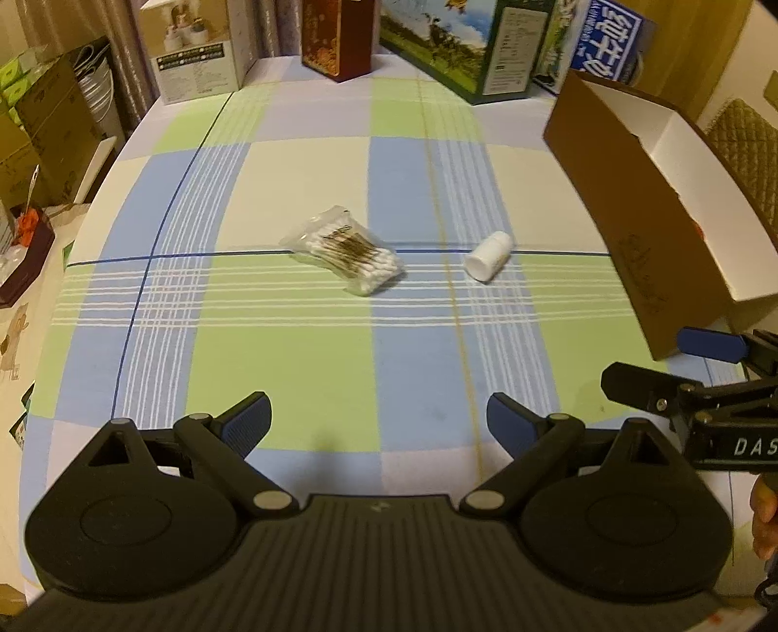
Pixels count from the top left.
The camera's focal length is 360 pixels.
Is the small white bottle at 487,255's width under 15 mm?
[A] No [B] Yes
A
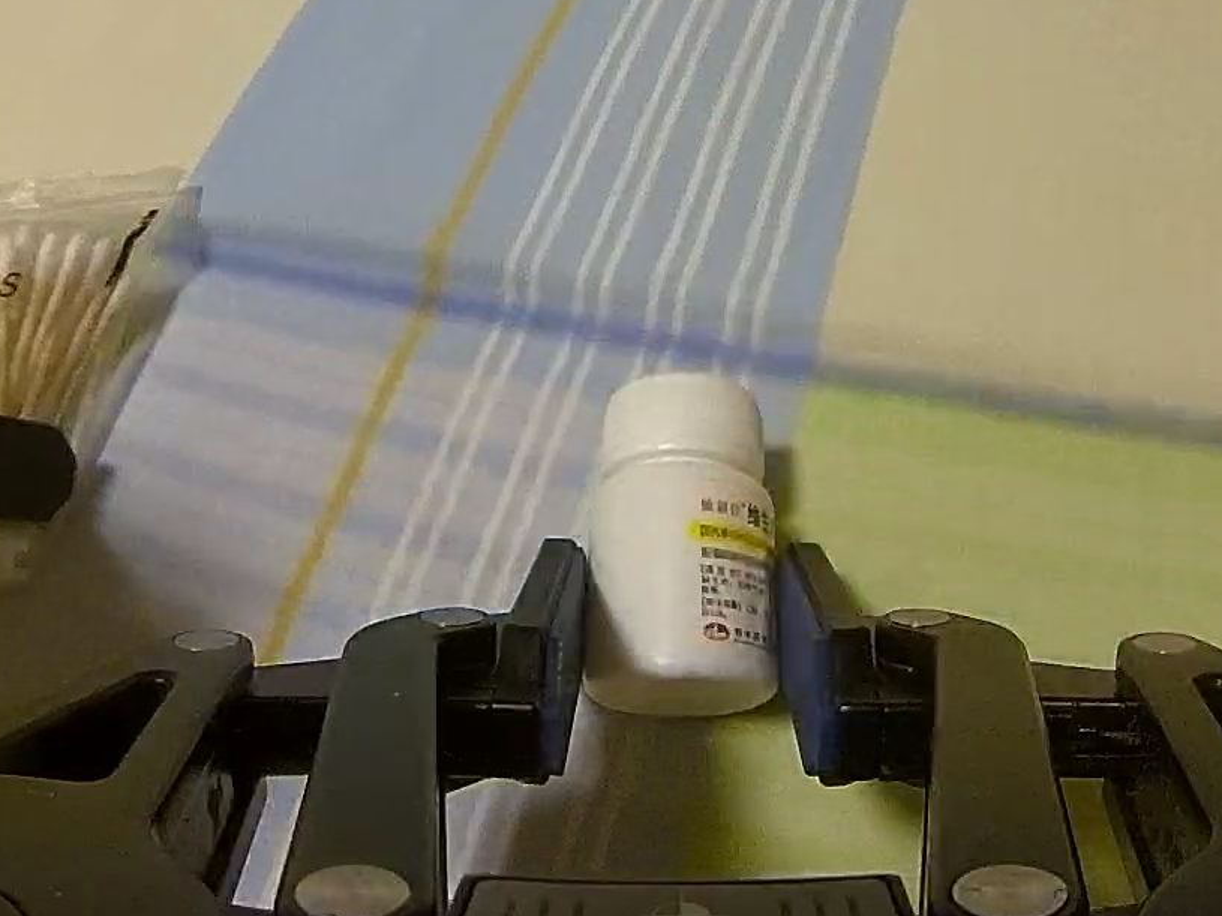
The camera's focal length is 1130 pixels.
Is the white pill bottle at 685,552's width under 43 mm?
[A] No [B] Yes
B
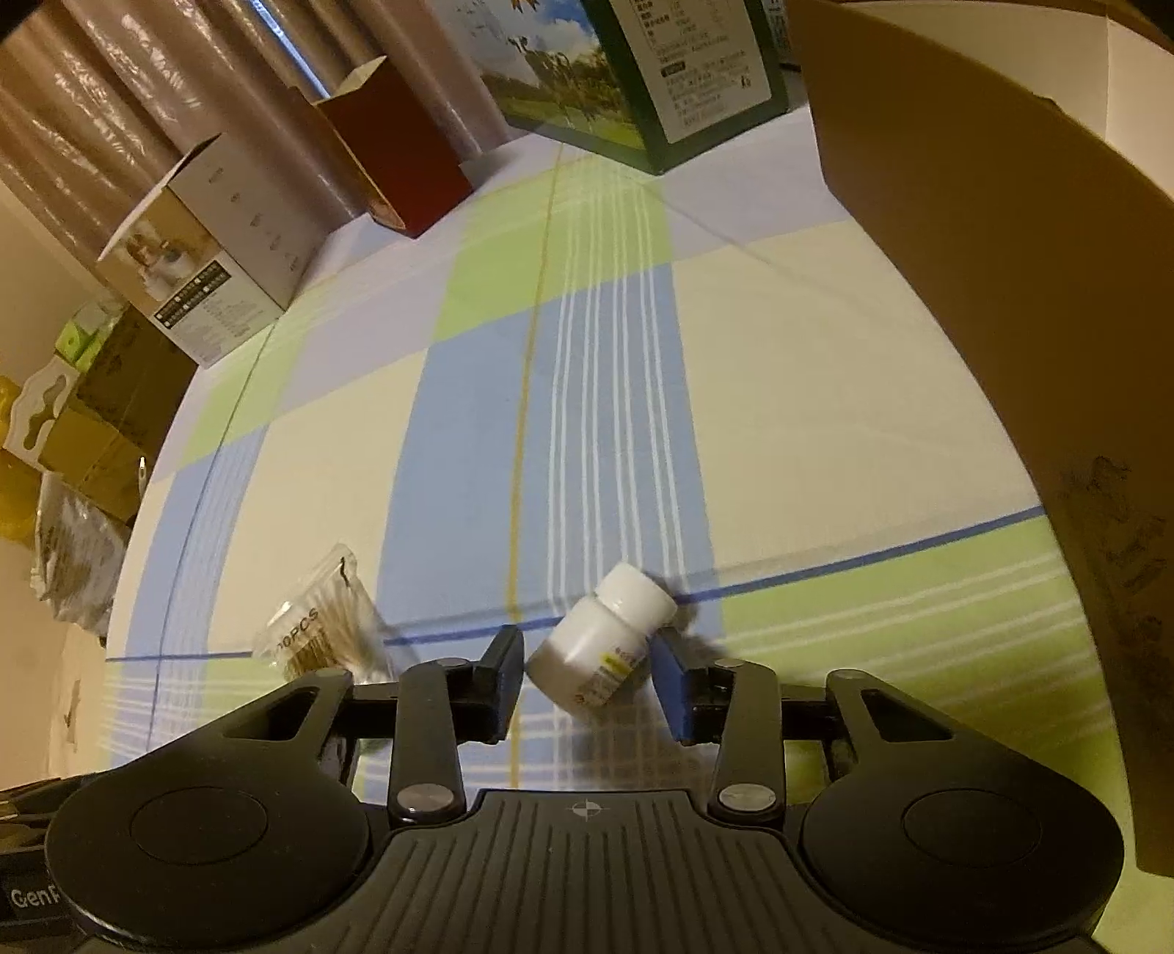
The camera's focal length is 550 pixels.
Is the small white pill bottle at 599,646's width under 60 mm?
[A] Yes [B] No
A
